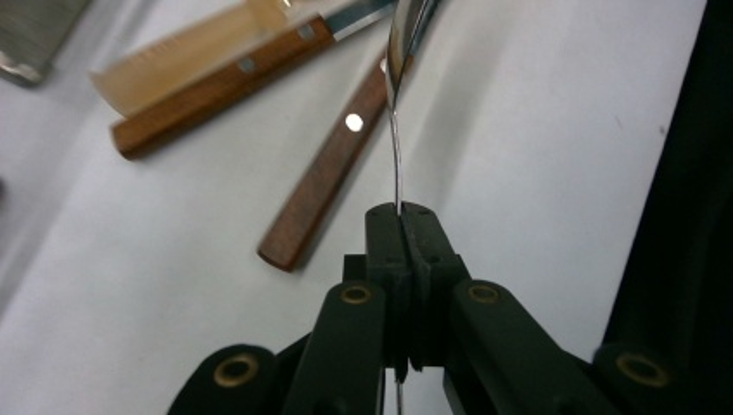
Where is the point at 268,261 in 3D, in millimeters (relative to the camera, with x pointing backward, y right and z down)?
(-137, -36, 20)

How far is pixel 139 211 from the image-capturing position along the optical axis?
15.2 cm

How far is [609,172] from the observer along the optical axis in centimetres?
14.6

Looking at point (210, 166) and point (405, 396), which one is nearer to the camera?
point (405, 396)

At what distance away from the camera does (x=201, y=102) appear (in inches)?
5.85

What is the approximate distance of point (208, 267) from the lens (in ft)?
0.48

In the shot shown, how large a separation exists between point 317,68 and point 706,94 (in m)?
0.16

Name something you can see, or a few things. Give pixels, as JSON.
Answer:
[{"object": "metal spoon", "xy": [398, 56]}]

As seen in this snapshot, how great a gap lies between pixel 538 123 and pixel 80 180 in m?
0.19

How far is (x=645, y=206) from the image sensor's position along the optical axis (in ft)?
0.47

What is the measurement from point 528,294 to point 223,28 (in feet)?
0.53

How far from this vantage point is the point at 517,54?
156mm

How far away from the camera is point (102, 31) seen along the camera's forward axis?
0.549 feet

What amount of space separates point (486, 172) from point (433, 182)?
2.2 cm

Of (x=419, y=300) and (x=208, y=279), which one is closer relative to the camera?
(x=419, y=300)

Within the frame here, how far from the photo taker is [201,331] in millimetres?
142

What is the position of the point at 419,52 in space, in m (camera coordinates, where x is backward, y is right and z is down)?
(-0.158, 0.022, -0.066)

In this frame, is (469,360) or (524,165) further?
(524,165)
